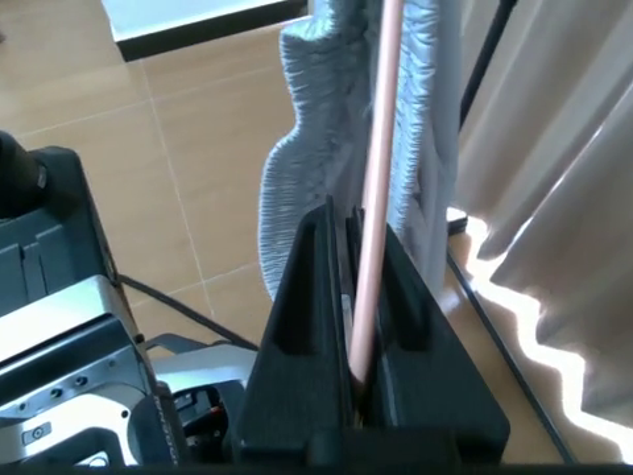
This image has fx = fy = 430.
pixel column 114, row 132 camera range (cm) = 149.9
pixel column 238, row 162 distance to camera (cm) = 140.8
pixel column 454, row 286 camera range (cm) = 119.4
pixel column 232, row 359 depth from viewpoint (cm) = 82.2
